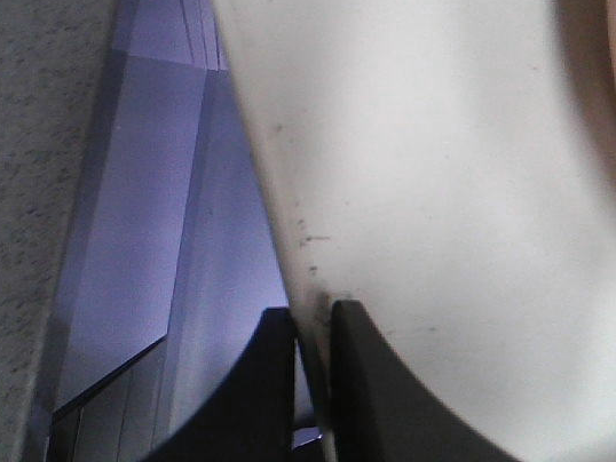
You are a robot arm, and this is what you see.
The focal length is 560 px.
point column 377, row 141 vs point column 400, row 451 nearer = point column 400, row 451
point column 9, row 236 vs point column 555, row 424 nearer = point column 555, row 424
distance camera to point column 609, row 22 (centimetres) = 12.1
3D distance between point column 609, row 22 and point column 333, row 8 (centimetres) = 6.0
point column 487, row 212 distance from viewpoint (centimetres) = 13.6
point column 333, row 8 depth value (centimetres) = 12.4
